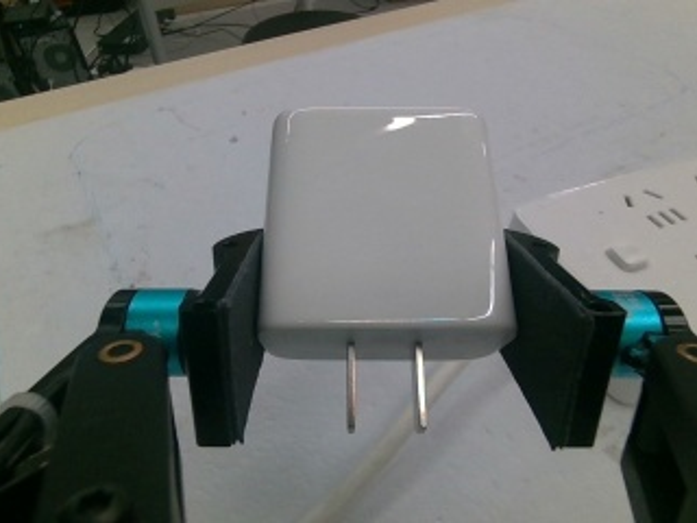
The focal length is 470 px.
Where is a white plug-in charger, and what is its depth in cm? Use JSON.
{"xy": [386, 282], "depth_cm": 9.5}
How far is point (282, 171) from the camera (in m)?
0.113
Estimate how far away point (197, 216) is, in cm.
24.9
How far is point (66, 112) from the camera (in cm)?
32.9
